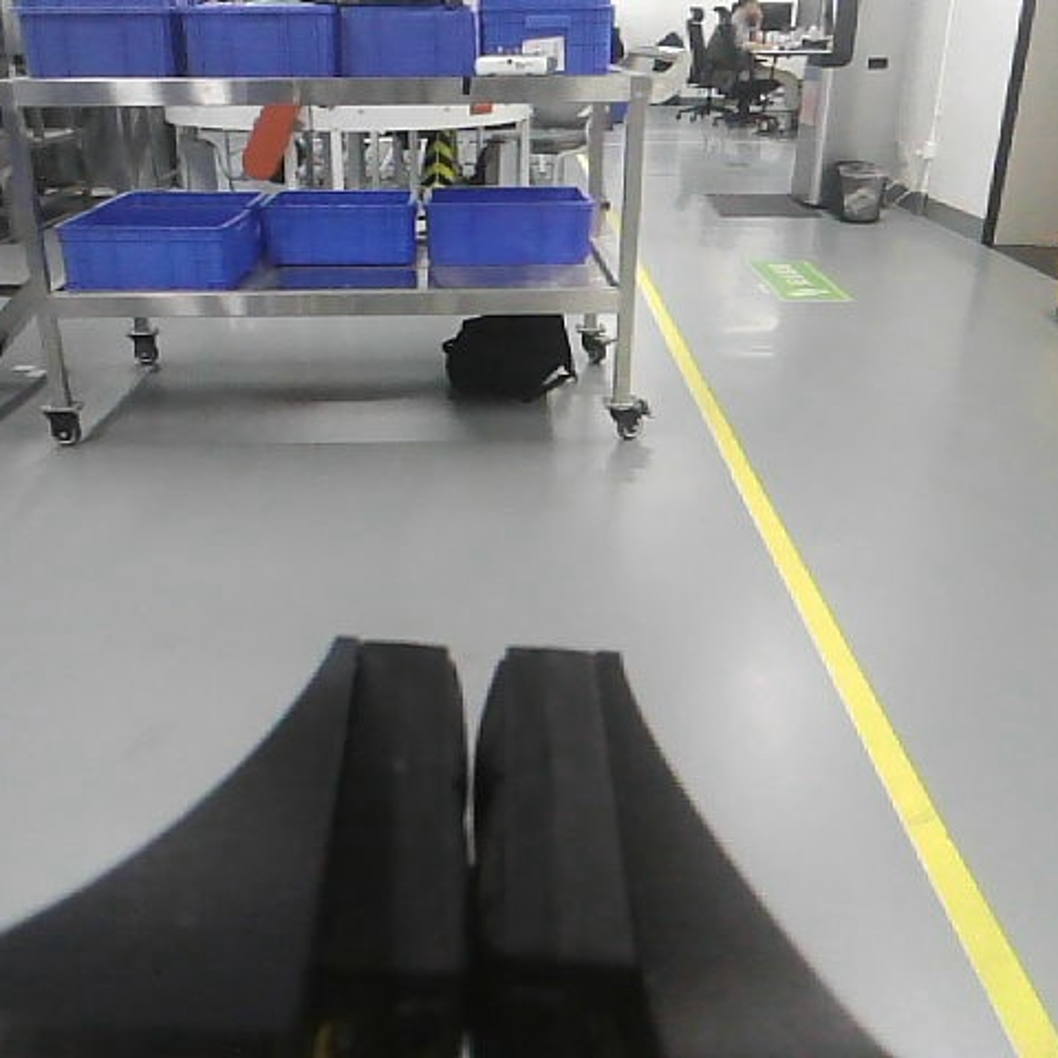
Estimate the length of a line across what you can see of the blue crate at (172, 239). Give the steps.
Actual span ≈ 50.6 cm
Edges: (62, 242), (261, 238)
Span in the image = √((261 - 62)² + (242 - 238)²) = 199 px
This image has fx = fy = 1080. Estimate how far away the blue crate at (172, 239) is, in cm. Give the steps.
Distance from the camera = focal length × actual span / span in the image = 1080 × 50.6 / 199 = 274.6 cm
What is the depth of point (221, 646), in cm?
184.4
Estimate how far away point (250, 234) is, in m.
2.804
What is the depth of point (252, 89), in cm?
237.4
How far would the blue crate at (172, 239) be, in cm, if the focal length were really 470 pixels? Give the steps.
Distance from the camera = focal length × actual span / span in the image = 470 × 50.6 / 199 = 119.5 cm
